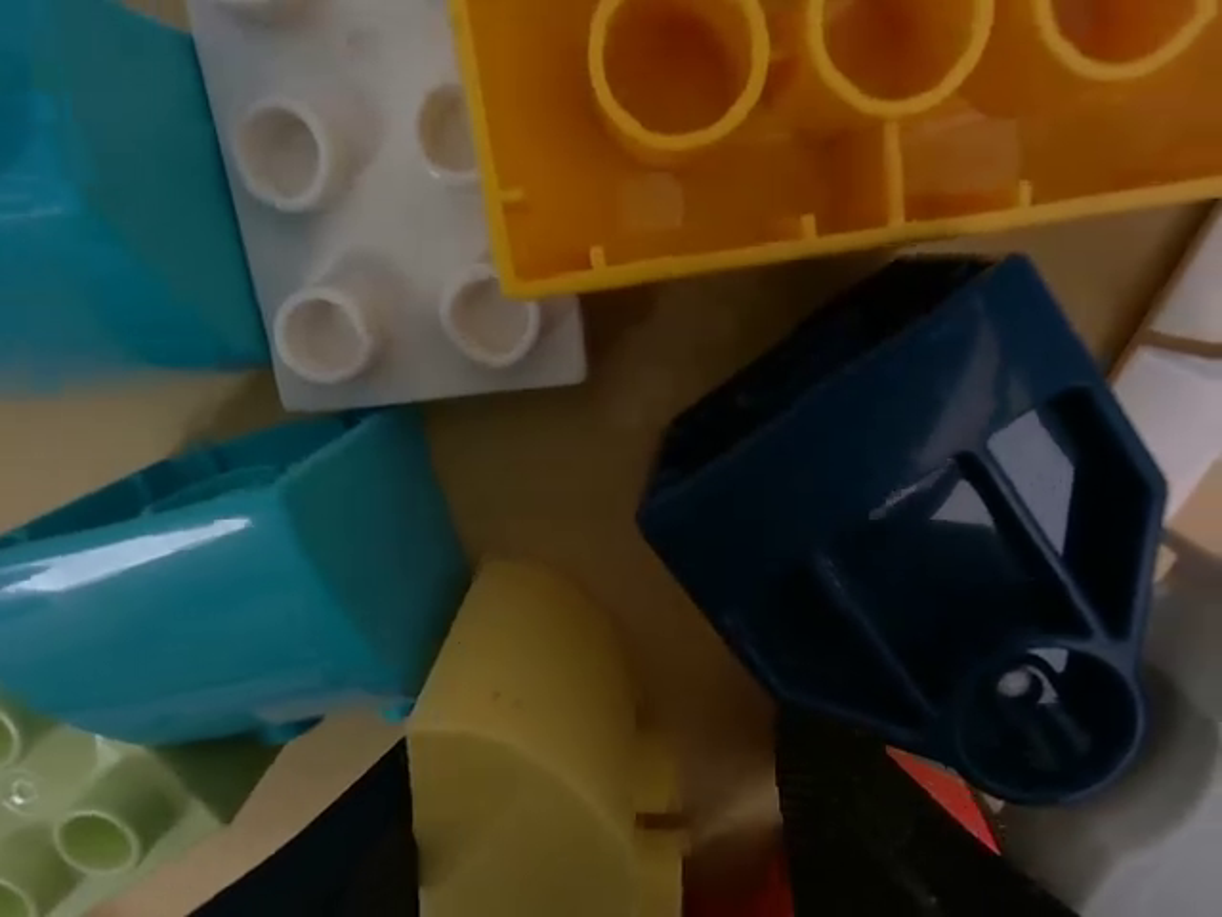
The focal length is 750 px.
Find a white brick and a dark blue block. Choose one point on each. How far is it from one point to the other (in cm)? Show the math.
White brick: at (390, 230), depth ≈ 6.8 cm
Dark blue block: at (917, 535), depth ≈ 5.5 cm
Difference across the image ≈ 5.1 cm
Depth difference = 6.8 - 5.5 = 1.3 cm
Distance = sqrt(difference across the image^2 + depth difference^2) = sqrt(5.1^2 + 1.3^2) = 5.3 cm
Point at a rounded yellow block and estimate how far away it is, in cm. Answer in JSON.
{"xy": [522, 736], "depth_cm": 6.1}
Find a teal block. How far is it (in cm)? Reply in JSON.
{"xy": [249, 583], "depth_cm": 5.7}
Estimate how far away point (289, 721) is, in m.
0.07
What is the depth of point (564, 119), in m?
0.06
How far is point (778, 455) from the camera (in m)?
0.05
